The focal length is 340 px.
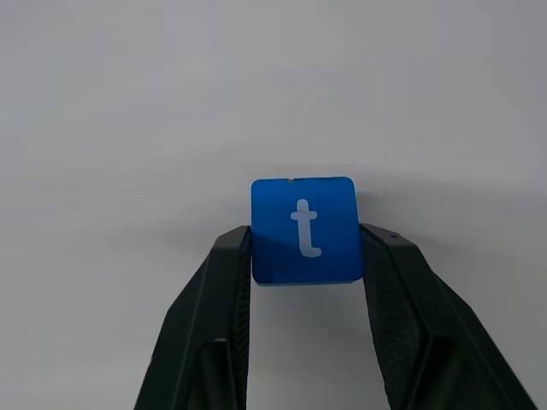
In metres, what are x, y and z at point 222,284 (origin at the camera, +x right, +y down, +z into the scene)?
(-0.009, 0.016, 0.067)

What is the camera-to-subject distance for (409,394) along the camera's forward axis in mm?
63

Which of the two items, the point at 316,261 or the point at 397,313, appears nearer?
the point at 397,313

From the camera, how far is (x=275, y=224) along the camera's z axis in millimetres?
96

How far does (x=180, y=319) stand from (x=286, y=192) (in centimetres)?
5.0

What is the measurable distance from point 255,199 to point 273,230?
0.43 inches

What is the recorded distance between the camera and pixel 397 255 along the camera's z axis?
0.240 feet

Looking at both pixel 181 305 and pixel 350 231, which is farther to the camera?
pixel 350 231

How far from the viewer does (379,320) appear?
0.256 feet

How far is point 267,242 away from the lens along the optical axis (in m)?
0.10

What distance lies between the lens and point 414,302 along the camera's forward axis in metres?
0.06

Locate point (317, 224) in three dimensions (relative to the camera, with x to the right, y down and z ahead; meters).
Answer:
(0.014, 0.006, 0.096)

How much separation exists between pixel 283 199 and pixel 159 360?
5.5 cm

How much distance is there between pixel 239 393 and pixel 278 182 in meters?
0.06

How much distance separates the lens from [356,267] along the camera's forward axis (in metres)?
0.09

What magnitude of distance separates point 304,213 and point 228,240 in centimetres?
2.4

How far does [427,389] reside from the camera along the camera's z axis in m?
0.06

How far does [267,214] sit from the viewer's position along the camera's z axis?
0.320ft

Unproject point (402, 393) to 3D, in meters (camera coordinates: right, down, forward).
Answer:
(0.027, 0.037, 0.066)

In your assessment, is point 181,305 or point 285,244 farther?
point 285,244

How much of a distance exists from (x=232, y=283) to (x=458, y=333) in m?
0.04
